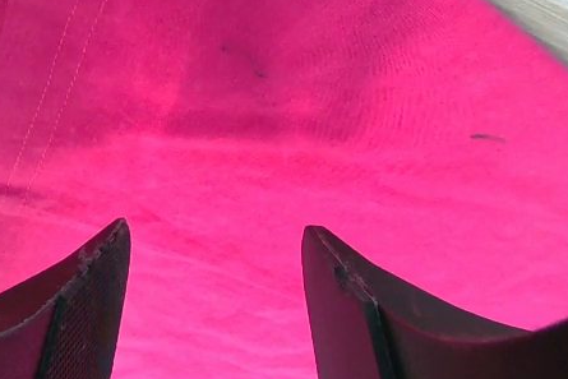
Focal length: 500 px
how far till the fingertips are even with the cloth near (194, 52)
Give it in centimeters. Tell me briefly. 3.4 cm along the approach axis.
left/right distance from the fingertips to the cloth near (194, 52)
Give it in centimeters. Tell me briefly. I'd say 0.7 cm to the left.
